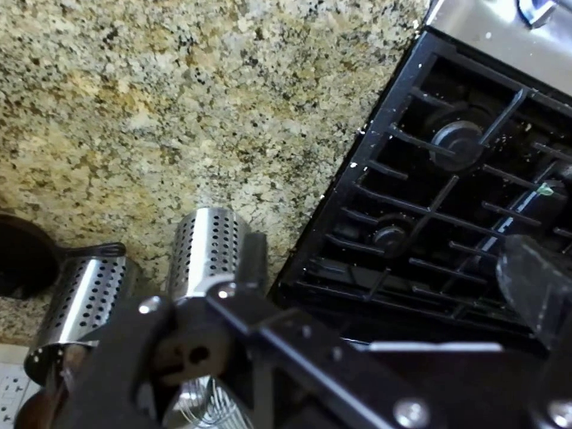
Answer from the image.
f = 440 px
Operator: Give the pixel coordinates of the granite counter. If it isn't there, say "skip".
Robot: column 158, row 107
